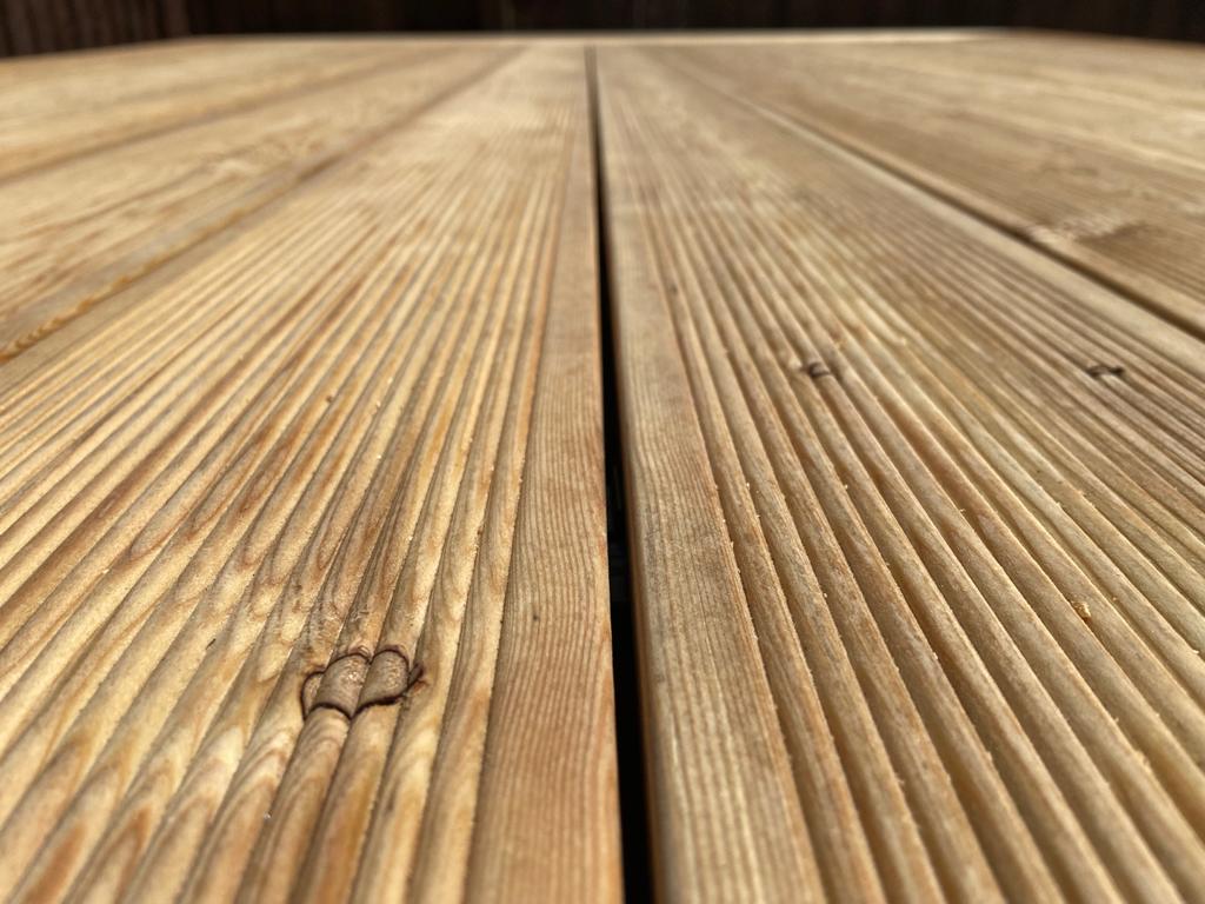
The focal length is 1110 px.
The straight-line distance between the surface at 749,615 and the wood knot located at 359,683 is 5.1 cm.
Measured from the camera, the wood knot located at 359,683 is 13.8 cm away.
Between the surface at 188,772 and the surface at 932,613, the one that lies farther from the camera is the surface at 932,613.
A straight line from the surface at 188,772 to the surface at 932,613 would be 9.4 cm long.
